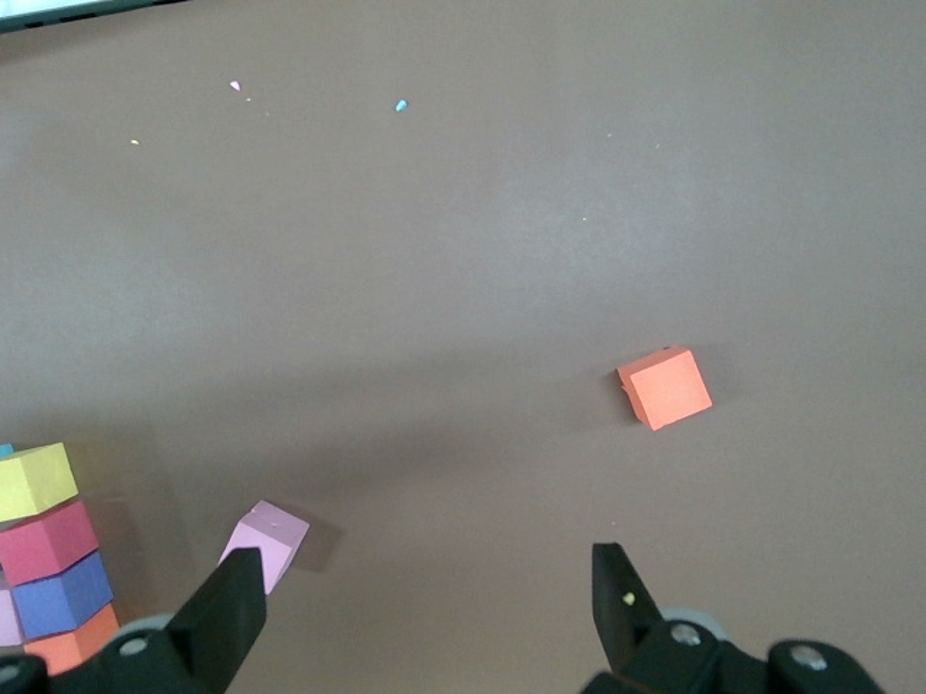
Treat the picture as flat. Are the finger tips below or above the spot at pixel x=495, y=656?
In the picture, the finger tips are above the spot at pixel x=495, y=656.
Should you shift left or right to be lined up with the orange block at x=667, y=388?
Confirmed: right.
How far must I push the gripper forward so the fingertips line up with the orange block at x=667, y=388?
The orange block at x=667, y=388: 36.5 cm.
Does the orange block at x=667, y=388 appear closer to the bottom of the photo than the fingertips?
No.
